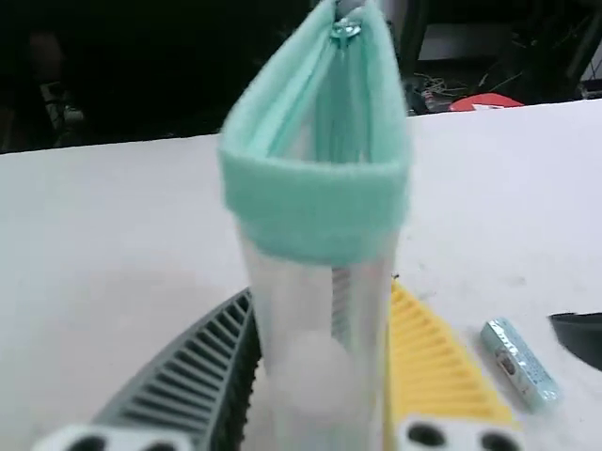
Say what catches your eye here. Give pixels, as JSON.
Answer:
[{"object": "pouch", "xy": [315, 187]}]

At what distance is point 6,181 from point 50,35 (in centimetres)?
22.7

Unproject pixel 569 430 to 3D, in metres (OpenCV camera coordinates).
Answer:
(0.150, 0.115, 0.237)

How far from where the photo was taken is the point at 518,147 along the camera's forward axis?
1.525ft

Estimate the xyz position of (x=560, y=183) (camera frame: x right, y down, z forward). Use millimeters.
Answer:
(254, -41, 418)

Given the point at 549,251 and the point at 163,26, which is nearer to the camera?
the point at 549,251

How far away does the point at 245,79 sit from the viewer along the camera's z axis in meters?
0.598

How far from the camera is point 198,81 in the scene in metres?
0.580

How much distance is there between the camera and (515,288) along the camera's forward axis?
0.314 meters

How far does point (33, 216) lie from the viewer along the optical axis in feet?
1.180

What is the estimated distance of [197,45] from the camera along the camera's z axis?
1.761 ft

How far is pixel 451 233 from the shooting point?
35.7cm

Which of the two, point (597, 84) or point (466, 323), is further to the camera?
point (597, 84)

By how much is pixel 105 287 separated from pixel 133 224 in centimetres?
6.5

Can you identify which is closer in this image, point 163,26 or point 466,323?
point 466,323

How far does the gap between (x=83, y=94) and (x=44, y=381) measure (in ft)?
1.520

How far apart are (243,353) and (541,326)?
0.259 metres

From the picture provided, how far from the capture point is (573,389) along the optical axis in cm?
25.6
